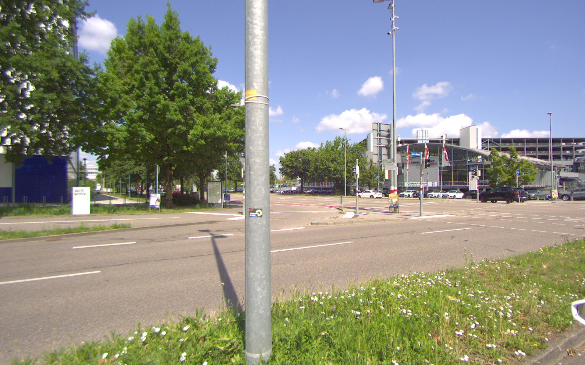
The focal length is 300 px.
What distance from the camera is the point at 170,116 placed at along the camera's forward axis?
2058cm

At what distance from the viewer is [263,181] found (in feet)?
7.08

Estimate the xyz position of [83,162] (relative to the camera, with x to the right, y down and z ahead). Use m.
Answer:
(-18.57, -1.84, 26.41)

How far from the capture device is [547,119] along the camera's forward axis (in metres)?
36.2

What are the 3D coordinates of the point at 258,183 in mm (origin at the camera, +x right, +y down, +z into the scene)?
(-257, -5, 2153)

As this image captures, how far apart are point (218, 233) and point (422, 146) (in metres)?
45.9

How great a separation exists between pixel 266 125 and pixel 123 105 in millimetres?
22516

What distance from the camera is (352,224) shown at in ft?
37.8

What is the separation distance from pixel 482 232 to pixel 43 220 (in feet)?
55.2

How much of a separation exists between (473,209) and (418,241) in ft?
46.4

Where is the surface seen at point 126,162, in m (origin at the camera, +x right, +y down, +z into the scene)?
(-31.72, -4.07, 56.56)

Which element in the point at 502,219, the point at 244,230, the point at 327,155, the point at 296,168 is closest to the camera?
the point at 244,230

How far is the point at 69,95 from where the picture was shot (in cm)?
1751

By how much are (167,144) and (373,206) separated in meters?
18.3

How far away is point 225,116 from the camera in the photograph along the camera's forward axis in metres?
25.9

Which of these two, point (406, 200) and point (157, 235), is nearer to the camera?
point (157, 235)

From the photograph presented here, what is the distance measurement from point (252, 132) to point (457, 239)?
27.2 ft

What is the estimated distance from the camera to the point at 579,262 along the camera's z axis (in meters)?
5.11

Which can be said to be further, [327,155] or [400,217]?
[327,155]

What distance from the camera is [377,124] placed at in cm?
2220

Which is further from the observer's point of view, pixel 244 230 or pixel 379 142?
pixel 379 142

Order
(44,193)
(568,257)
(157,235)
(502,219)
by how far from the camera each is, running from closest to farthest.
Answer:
1. (568,257)
2. (157,235)
3. (502,219)
4. (44,193)

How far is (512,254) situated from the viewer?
19.1 ft
